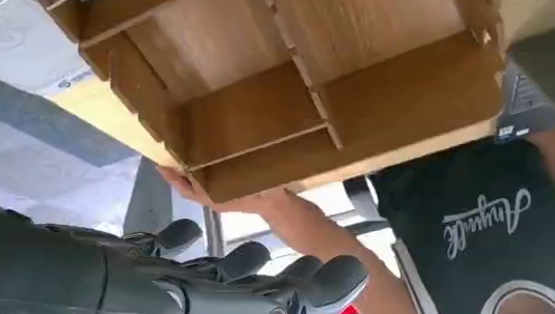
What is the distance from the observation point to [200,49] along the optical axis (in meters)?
0.285

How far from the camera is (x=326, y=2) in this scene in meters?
0.268

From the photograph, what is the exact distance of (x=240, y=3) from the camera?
26.5 cm

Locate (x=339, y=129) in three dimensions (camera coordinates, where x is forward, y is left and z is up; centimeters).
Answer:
(29.2, -3.9, 1.8)

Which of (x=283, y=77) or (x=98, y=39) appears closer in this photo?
(x=98, y=39)

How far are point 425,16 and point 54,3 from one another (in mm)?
213

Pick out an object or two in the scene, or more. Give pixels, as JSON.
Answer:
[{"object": "wooden compartment box", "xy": [308, 76]}]

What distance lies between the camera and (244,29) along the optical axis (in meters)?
0.278

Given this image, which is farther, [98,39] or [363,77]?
[363,77]

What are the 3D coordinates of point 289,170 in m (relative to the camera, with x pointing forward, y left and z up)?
(0.295, -0.007, -0.009)

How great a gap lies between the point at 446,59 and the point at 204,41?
0.153 m

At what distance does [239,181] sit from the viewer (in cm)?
30.5

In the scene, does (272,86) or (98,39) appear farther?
(272,86)

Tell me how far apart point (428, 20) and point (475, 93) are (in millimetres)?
56

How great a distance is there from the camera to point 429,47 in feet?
0.976

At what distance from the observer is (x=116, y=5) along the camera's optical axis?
221mm

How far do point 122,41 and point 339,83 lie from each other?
14.4 centimetres

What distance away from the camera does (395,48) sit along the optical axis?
299 mm
